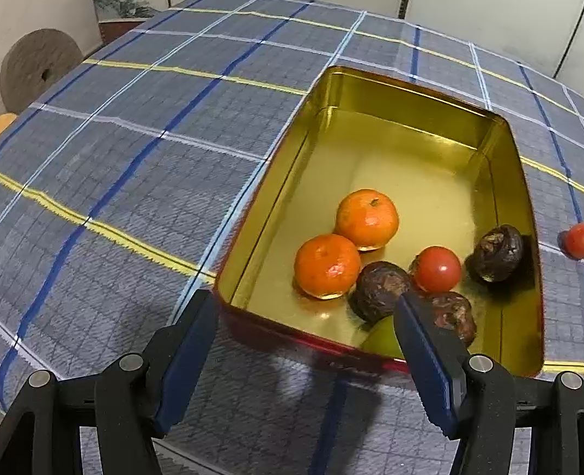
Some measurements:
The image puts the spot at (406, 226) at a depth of 234 millimeters.
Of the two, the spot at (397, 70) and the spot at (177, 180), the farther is the spot at (397, 70).
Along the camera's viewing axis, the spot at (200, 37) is 401 millimeters out.
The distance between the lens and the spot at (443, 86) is 358 millimeters.
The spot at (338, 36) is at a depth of 420 millimeters.
